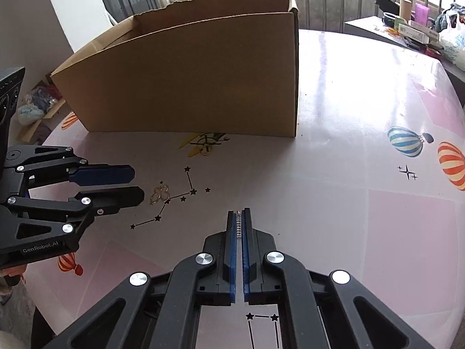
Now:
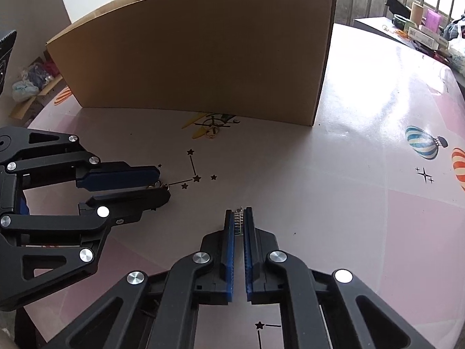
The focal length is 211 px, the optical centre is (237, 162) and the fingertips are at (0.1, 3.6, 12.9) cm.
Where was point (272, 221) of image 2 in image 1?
[261, 225]
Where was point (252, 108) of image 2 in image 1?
[238, 125]
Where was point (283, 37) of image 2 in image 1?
[256, 61]
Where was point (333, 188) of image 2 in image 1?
[315, 193]
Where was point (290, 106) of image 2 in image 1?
[271, 121]
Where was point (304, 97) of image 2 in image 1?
[283, 111]
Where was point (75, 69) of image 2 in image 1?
[80, 98]
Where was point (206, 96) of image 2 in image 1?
[198, 118]
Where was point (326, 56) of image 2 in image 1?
[296, 73]
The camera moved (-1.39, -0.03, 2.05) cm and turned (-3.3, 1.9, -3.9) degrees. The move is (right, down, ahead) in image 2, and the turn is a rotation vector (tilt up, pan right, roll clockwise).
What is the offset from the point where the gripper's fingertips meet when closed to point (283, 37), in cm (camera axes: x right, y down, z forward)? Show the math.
Match in image 1: (256, 61)
Lens distortion: too large to triangulate
Depth ~ 11.0 cm
Right of the camera ~ 2.8 cm
Down from the camera ~ -7.6 cm
From the fingertips = (right, down, depth) - fingertips = (2.8, -7.6, 11.0) - (0.1, 3.6, 12.9) = (2.7, -11.2, -1.9) cm
Is that point where the fingertips would close? no
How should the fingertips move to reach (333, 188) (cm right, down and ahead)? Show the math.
Match in image 1: (315, 193)
Lens distortion: too large to triangulate
Depth ~ 13.5 cm
Right of the camera ~ 6.7 cm
Down from the camera ~ 1.8 cm
From the fingertips = (right, down, depth) - fingertips = (6.7, 1.8, 13.5) - (0.1, 3.6, 12.9) = (6.6, -1.8, 0.6) cm
Is that point where the fingertips would close? no
